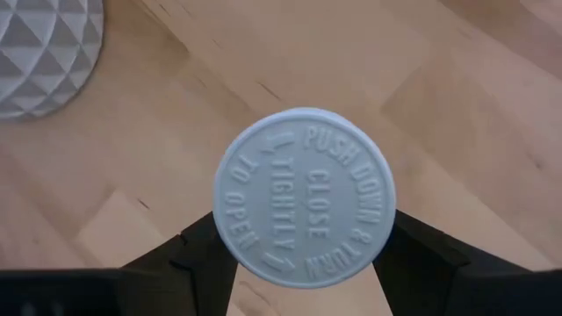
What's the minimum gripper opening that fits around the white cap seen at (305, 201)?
About 4.5cm across.
